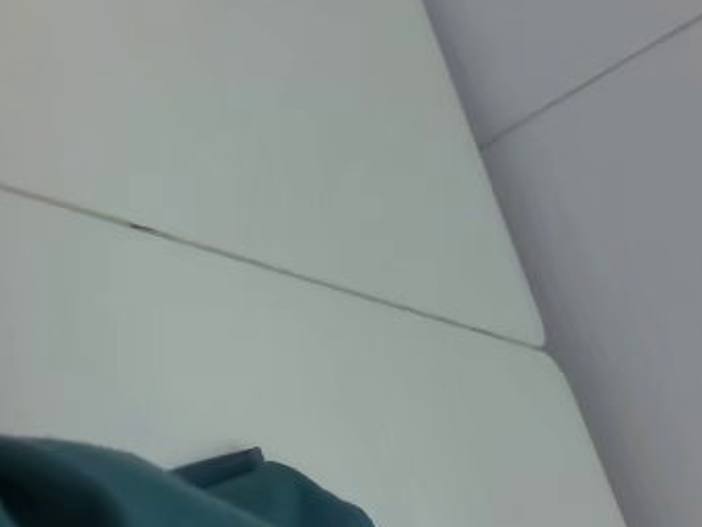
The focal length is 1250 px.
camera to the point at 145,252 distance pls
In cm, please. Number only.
56.5

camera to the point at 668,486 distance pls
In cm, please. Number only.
93.5

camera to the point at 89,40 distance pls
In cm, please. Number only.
61.1

